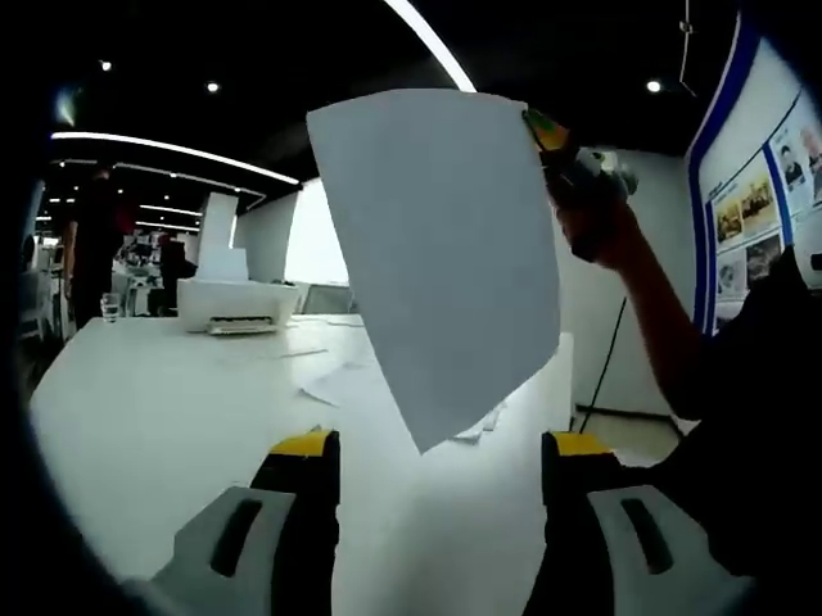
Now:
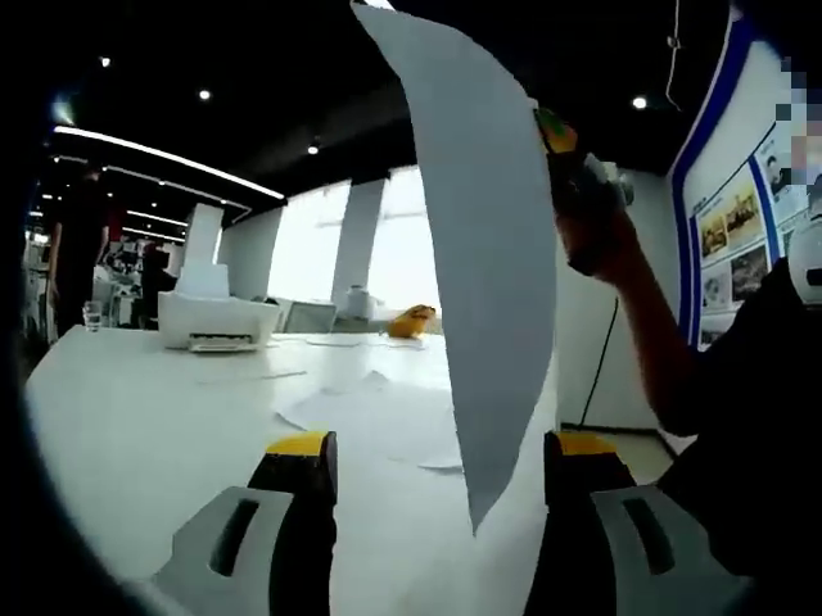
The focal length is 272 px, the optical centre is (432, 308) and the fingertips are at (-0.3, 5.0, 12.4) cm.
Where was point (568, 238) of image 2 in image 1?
[567, 227]
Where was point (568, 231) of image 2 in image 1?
[568, 222]
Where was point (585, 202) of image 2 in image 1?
[580, 194]
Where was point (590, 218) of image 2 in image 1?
[588, 208]
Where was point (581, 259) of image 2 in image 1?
[582, 246]
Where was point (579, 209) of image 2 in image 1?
[576, 201]
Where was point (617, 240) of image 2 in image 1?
[617, 228]
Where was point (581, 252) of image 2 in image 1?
[581, 239]
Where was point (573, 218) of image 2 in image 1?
[571, 210]
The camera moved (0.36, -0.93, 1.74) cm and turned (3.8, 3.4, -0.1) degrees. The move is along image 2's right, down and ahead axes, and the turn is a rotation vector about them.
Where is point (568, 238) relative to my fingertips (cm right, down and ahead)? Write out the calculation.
Match in image 1: (567, 227)
Lens distortion: too large to triangulate
Depth by eye ≈ 25.5 cm
Right of the camera ≈ 14.4 cm
Down from the camera ≈ -7.5 cm
Offset = (right, down, depth) - fingertips = (14.4, -7.5, 25.5) - (-0.3, 5.0, 12.4) = (14.7, -12.5, 13.1) cm
Between the fingers? no
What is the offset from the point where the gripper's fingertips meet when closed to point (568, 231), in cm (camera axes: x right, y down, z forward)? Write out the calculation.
Match in image 1: (568, 222)
Lens distortion: too large to triangulate
Depth by eye ≈ 25.1 cm
Right of the camera ≈ 14.2 cm
Down from the camera ≈ -8.1 cm
Offset = (right, down, depth) - fingertips = (14.2, -8.1, 25.1) - (-0.3, 5.0, 12.4) = (14.5, -13.1, 12.7) cm
Between the fingers? no
